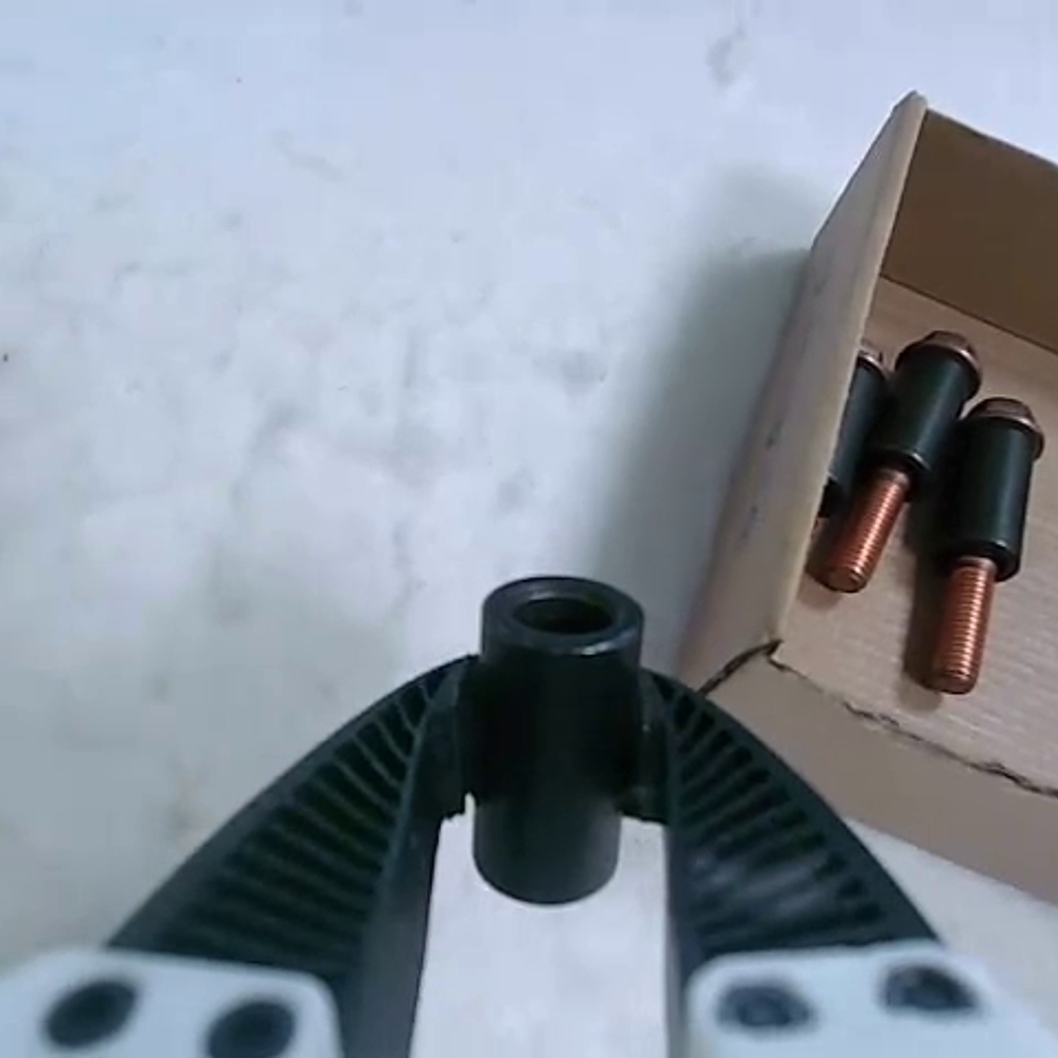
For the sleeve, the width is 0.02 m.
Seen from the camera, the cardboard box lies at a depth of 0.17 m.
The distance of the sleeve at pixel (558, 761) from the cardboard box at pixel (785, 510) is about 0.07 m.
